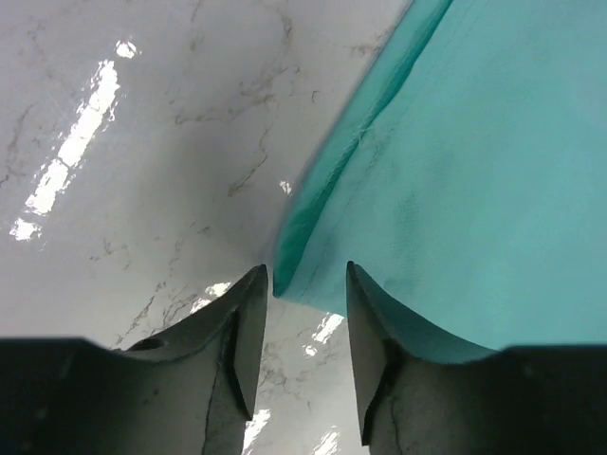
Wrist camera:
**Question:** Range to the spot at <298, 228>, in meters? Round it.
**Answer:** The spot at <298, 228> lies at roughly 0.15 meters from the camera.

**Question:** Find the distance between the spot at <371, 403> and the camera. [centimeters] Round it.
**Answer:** The spot at <371, 403> lies at roughly 9 centimeters from the camera.

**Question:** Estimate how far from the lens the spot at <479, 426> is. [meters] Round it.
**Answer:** The depth of the spot at <479, 426> is 0.04 meters.

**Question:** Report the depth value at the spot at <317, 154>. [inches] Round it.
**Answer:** The camera sees the spot at <317, 154> at a depth of 6 inches.

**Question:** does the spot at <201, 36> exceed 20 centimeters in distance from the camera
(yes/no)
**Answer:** no

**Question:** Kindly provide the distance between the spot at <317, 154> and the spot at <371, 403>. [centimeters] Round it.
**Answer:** The distance from the spot at <317, 154> to the spot at <371, 403> is 9 centimeters.

